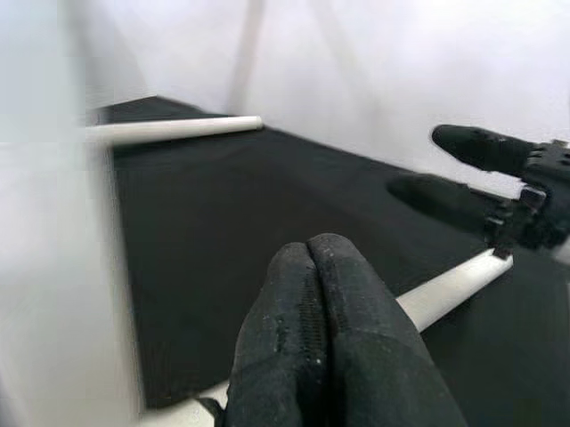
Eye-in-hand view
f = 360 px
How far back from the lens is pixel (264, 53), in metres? Approximately 0.767 m.
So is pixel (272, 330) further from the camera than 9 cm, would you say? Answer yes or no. No.
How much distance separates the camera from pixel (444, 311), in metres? 0.320 m, roughly.
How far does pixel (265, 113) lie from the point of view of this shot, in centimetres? About 81.3 cm from the camera.
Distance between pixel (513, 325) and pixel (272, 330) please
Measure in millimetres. That's roughly 373 mm.
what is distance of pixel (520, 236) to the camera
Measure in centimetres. Depth: 22.5 cm.
